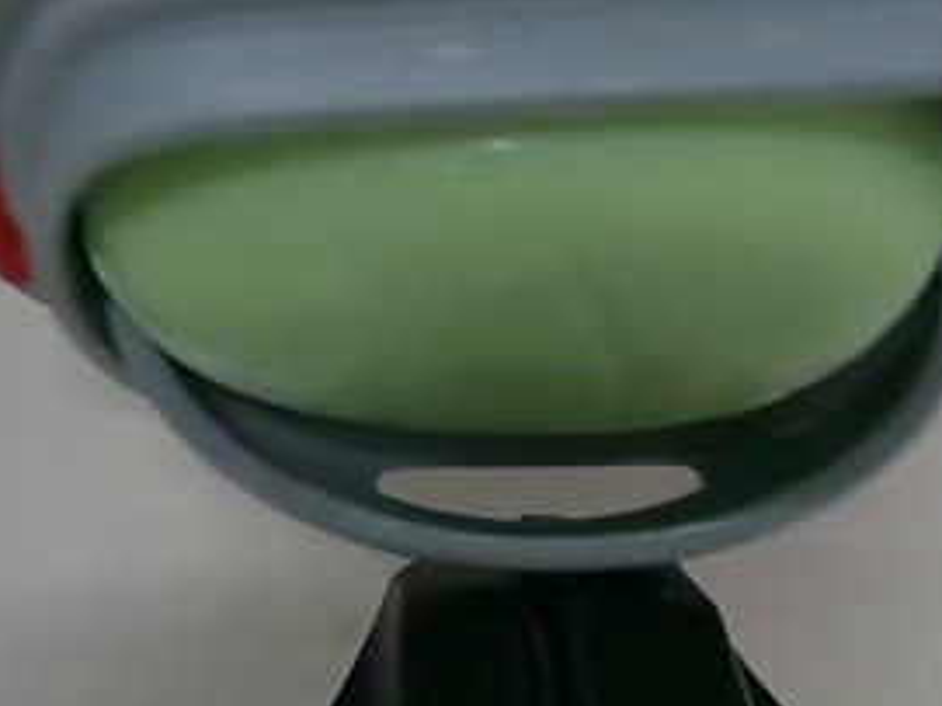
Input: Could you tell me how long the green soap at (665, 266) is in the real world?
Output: 0.043 meters
